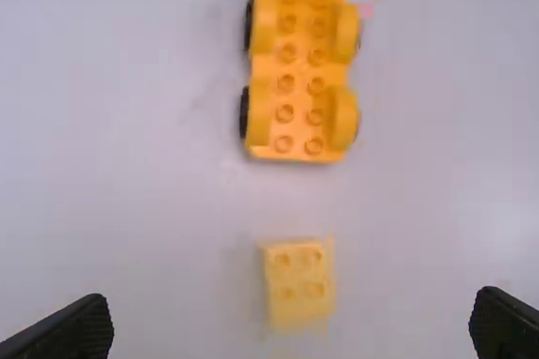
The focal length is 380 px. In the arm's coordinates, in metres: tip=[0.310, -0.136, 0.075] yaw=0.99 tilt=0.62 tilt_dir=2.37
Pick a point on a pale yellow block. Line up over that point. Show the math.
Pale yellow block: pixel (298, 283)
Spot straight below the gripper: (267, 273)
Gap right in the picture ≈ 0.015 m
Gap up in the picture ≈ -0.005 m
Picture right, in the arm's axes = (cos(yaw), sin(yaw)) = (cos(0.99), sin(0.99)) = (0.549, 0.836)
Picture up, in the arm's axes = (-sin(yaw), cos(yaw)) = (-0.836, 0.549)
Move = gap right * picture right + gap up * picture up = 0.015 * (0.549, 0.836) + (-0.005) * (-0.836, 0.549) = (0.012, 0.010) m
Target = tip + move = (0.310, -0.136) + (0.012, 0.010) = (0.322, -0.126) m
Length of the move = sqrt(0.012^2 + 0.010^2) = 0.016 m
Lined up already (within 0.02 m)? 0.016 < 0.02, so yes
